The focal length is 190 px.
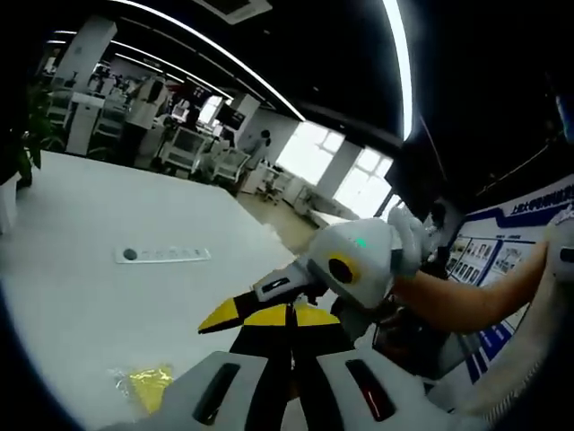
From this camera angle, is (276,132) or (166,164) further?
(276,132)

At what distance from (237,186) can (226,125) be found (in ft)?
4.21

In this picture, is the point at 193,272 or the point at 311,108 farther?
the point at 311,108

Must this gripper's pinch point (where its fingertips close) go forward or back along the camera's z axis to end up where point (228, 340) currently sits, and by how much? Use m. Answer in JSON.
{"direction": "forward", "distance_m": 0.193}

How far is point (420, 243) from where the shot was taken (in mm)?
118

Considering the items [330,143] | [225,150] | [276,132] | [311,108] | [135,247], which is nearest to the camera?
[135,247]

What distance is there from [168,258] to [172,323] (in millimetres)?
199

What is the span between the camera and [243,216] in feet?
3.17

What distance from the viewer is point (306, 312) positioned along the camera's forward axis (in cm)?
8.3

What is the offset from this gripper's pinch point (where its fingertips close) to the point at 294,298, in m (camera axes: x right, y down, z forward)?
(0.006, 0.028, 0.044)

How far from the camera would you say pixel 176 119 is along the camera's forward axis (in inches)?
95.14

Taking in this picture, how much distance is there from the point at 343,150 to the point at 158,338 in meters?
5.44

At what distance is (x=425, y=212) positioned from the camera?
943 millimetres

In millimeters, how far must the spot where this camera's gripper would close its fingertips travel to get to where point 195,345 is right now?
298

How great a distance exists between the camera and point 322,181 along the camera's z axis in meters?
5.15

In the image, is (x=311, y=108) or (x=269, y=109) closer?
(x=311, y=108)

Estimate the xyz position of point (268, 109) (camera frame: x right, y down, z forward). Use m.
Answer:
(-0.794, -3.795, 6.040)

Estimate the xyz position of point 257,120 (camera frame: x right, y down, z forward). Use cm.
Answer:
(-118.7, -342.9, 618.6)

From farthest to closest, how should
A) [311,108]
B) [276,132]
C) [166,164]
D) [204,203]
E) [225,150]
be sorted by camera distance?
[276,132]
[311,108]
[225,150]
[166,164]
[204,203]

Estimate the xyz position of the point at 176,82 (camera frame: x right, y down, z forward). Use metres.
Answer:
(-3.638, -4.242, 4.072)

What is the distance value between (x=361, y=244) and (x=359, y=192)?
493.0cm

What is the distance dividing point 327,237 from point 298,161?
18.441ft

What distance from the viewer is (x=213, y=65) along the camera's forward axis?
3.94 metres

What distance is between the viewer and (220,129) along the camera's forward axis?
10.538 feet

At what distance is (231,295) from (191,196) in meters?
0.57

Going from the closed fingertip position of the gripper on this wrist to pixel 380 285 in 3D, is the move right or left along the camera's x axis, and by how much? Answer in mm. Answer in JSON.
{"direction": "right", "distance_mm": 63}

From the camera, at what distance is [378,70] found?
1944 mm
